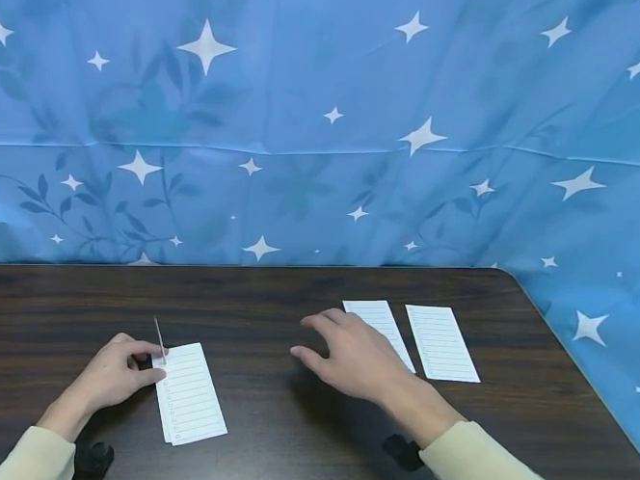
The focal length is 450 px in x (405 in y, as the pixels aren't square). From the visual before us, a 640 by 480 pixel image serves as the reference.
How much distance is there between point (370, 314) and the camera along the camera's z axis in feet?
2.41

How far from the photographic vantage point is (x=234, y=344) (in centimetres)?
63.6

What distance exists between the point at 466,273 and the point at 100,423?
25.03 inches

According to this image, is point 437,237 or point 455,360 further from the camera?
point 437,237

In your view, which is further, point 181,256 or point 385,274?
point 385,274

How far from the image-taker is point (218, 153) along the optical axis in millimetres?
606

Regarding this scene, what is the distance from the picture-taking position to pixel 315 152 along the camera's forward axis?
0.62 meters

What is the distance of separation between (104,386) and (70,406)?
0.143ft

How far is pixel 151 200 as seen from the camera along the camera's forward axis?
0.66 m

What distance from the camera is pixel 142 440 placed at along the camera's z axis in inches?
20.07

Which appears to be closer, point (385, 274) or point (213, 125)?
point (213, 125)

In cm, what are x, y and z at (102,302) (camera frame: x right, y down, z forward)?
(-33.8, 11.0, 66.1)

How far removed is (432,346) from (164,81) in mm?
545

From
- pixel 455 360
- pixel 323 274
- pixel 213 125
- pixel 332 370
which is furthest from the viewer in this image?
pixel 323 274

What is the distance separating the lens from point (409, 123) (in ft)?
2.04

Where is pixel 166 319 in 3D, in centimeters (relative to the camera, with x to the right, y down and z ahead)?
(-22.6, 13.4, 64.9)

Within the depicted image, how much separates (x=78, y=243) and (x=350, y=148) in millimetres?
472

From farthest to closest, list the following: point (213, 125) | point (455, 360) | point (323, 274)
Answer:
point (323, 274)
point (455, 360)
point (213, 125)

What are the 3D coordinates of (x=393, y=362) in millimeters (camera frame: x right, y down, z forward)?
(75, 146, 518)

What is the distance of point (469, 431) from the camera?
0.45 m

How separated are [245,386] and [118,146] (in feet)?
1.32

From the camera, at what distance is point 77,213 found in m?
0.66

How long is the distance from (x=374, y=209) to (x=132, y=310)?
0.41 meters
